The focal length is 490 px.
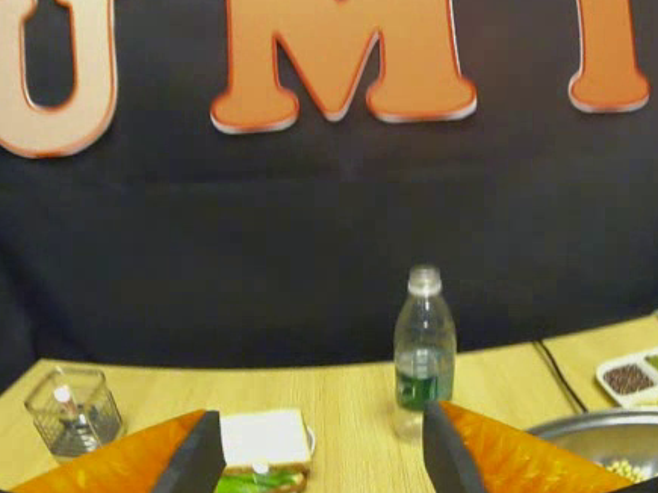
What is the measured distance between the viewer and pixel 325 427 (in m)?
0.513

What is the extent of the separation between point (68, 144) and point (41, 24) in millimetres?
212

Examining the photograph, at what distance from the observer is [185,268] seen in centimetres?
63.9

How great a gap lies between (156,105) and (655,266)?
2.586 ft

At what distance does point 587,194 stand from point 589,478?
60.6cm

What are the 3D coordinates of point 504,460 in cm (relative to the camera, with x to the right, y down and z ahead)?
(4.4, 6.3, 10.6)

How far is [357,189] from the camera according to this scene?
59.6cm

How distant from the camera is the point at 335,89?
1.840 feet

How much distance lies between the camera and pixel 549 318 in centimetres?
67.8

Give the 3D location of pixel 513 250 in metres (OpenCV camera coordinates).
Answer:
(0.251, 0.011, 0.628)

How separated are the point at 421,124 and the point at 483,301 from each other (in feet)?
0.971

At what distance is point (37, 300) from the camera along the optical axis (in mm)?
683

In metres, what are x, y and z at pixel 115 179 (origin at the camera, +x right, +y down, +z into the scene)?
(-0.282, -0.095, 0.590)

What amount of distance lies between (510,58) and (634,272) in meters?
0.423

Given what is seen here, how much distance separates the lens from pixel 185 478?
0.348 feet

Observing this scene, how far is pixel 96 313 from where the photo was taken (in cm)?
68.1

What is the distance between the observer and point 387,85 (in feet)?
1.837

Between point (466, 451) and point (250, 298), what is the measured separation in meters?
0.561
